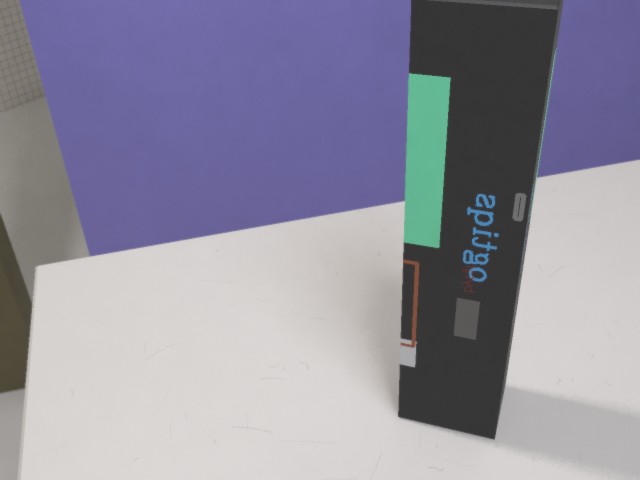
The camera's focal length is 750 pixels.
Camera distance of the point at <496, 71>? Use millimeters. Close to 232 millimeters.
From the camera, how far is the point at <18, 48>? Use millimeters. I'd say 2511 millimeters.
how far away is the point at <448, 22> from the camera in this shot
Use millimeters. Estimated at 228 millimeters.
